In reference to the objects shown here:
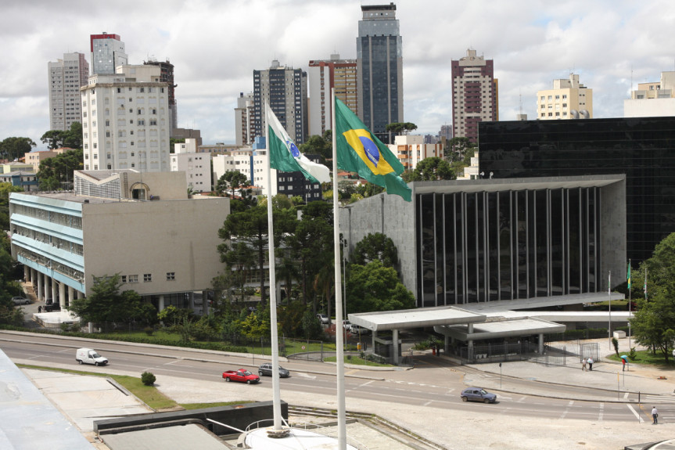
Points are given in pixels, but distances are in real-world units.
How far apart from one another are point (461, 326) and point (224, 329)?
23.4 metres

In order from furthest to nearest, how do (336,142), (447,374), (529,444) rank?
(447,374)
(529,444)
(336,142)

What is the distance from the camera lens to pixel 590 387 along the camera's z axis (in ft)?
214

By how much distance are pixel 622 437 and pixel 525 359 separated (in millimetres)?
26973

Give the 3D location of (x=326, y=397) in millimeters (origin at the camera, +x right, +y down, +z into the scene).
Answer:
(-811, 12797, 59656)

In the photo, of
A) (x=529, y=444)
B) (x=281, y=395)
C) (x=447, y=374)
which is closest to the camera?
(x=529, y=444)

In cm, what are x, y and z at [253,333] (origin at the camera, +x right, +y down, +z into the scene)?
(-820, 1047, 7819)

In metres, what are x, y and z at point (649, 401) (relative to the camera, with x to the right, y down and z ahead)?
(23.60, 13.37, 60.94)

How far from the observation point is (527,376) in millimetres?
69750

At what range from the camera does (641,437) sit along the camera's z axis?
164ft

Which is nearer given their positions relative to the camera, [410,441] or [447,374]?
[410,441]

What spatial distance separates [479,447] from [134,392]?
25400 mm

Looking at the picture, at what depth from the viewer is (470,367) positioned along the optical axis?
7462 cm

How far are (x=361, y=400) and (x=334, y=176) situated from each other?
101ft

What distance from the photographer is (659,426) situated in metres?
52.9

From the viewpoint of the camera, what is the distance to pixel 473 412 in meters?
56.8

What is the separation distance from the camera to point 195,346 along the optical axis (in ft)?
257

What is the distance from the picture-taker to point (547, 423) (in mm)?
53938

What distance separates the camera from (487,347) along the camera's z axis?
7738 centimetres

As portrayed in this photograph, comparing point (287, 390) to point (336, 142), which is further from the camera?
point (287, 390)

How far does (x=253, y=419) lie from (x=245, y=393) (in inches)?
478

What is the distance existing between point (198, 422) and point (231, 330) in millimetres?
33074
